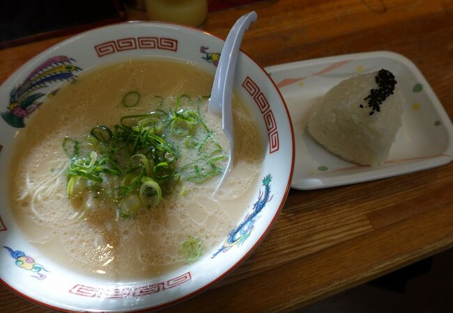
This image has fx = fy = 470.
camera-to-white plastic spoon distance (m): 0.32
width (the rice ball) (m): 0.07
line length the rice ball at (359, 118) to the white plastic spoon at (227, 82) (m): 0.10
